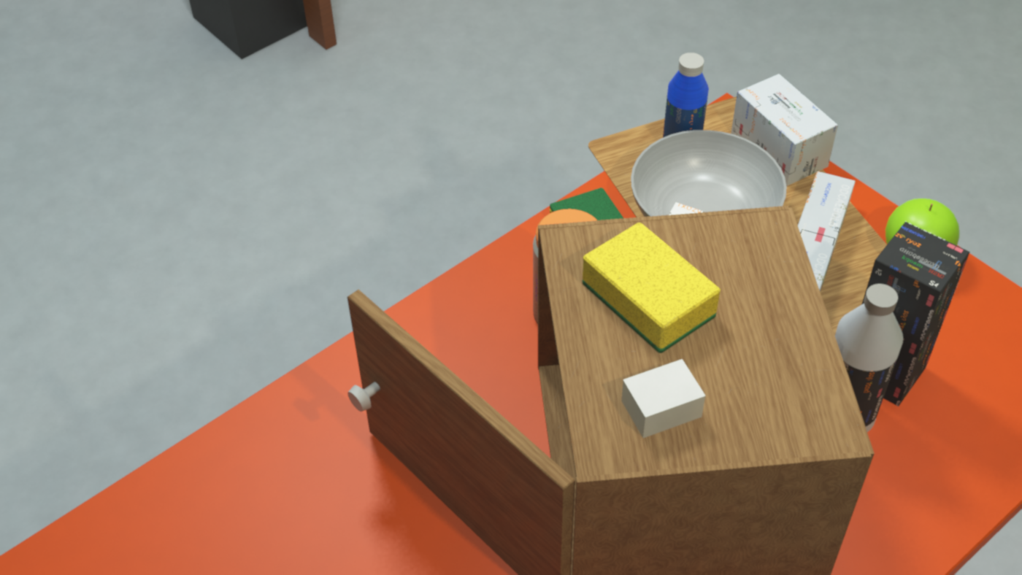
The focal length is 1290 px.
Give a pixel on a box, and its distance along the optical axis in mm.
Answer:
(785,127), 1591 mm

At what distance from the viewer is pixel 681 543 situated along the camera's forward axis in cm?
117.1

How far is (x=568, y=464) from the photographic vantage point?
1.351 meters

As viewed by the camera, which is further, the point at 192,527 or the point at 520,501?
the point at 192,527

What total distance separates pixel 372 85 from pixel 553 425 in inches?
78.00

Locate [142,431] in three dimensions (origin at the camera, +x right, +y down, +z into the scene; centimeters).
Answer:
(-72.5, 28.4, 253.3)

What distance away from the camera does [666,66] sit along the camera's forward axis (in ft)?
10.652

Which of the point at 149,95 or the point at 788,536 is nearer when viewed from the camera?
the point at 788,536

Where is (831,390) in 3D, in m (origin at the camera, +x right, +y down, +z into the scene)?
(0.283, 0.091, 1.136)

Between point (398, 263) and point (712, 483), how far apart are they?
178.4cm

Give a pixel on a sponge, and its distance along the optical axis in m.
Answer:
(650, 287), 1.165 m

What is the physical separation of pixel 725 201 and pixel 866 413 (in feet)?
1.202

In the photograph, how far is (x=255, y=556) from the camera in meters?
1.293

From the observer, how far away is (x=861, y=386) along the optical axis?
130.9 cm

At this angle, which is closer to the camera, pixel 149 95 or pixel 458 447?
pixel 458 447

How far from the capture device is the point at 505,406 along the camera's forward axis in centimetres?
141.0

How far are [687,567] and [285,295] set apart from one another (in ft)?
5.589

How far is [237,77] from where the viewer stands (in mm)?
3238

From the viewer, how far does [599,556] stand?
1174mm
